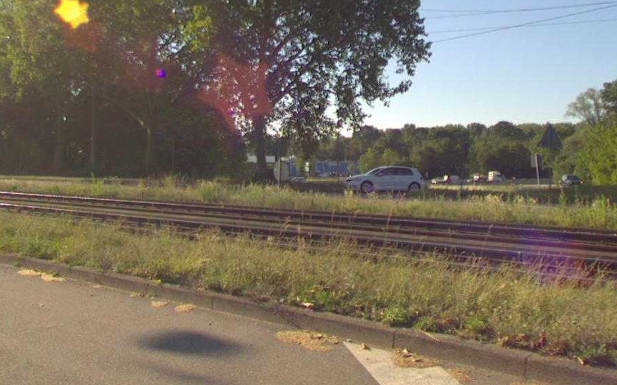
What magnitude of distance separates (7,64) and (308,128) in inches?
855

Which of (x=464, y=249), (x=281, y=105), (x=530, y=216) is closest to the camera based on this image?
(x=464, y=249)

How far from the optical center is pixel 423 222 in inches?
570

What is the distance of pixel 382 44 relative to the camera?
38.2 meters

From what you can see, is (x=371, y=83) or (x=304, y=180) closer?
(x=371, y=83)

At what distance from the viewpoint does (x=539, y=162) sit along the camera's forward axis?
46720 millimetres

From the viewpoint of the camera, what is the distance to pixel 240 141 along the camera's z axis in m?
49.5

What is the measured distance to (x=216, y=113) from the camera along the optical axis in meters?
42.8

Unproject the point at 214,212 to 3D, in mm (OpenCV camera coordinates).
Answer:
(-2431, 500, 17713)

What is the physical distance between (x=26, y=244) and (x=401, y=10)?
2946 cm

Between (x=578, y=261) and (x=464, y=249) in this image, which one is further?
(x=464, y=249)

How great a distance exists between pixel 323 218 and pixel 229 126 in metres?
37.1

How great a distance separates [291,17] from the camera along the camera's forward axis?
4328 centimetres

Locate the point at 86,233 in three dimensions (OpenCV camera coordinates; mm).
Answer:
(-3482, 613, 10770)

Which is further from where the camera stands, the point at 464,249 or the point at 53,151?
the point at 53,151

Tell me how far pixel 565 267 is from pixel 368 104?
111 ft

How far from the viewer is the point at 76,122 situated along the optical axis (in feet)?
189

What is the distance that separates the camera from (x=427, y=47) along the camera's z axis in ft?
116

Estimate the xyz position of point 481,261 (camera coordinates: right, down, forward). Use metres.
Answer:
(2.37, 0.91, 9.50)

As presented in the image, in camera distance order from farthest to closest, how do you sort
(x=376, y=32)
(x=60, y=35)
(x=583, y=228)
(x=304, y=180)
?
(x=304, y=180) > (x=60, y=35) > (x=376, y=32) > (x=583, y=228)

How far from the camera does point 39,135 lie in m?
55.1

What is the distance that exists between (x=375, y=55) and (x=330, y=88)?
3325 millimetres

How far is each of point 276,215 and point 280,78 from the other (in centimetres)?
3218
